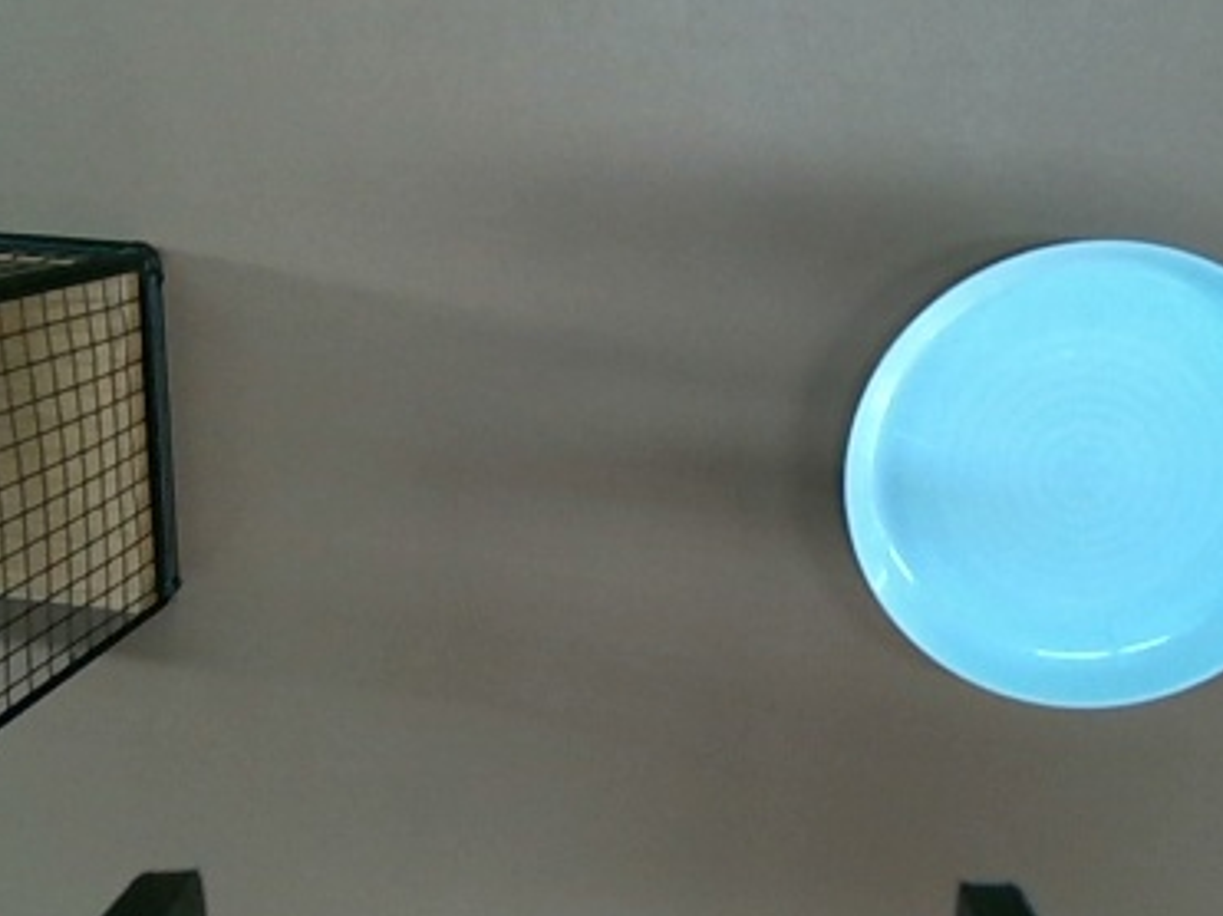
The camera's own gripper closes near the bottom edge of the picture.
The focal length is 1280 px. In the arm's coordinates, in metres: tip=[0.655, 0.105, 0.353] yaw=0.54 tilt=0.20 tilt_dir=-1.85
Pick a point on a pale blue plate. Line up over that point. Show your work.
Pale blue plate: pixel (1099, 453)
Where the gripper would land: (771, 379)
Offset right in the image: about 0.128 m
Offset up in the image: about -0.026 m
Image right, in the arm's axes = (cos(yaw), sin(yaw)) = (cos(0.54), sin(0.54)) = (0.858, 0.514)
Image up, in the arm's axes = (-sin(yaw), cos(yaw)) = (-0.514, 0.858)
Move = offset right * image right + offset up * image up = 0.128 * (0.858, 0.514) + (-0.026) * (-0.514, 0.858) = (0.123, 0.043) m
New position = tip + move = (0.655, 0.105) + (0.123, 0.043) = (0.778, 0.148) m
Distance to move = sqrt(0.123^2 + 0.043^2) = 0.130 m
Lined up already (within 0.02 m)? 0.130 >= 0.02, so no
